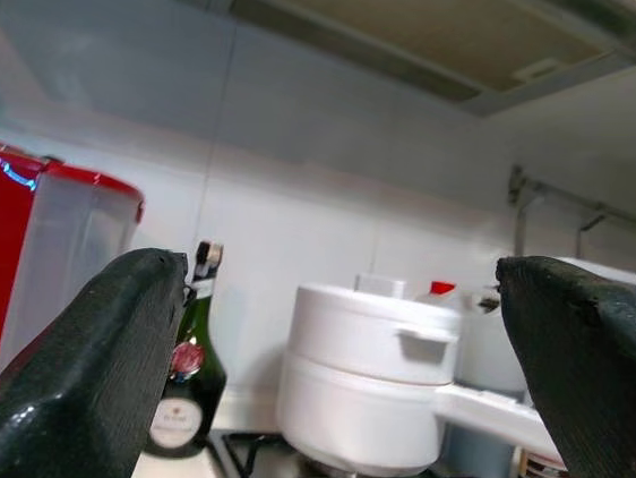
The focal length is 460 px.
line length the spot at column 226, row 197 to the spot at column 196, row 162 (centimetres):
6.5
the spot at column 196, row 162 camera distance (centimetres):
63.1
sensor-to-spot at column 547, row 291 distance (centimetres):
8.2
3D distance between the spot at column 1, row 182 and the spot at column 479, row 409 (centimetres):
46.6
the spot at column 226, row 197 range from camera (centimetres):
64.9
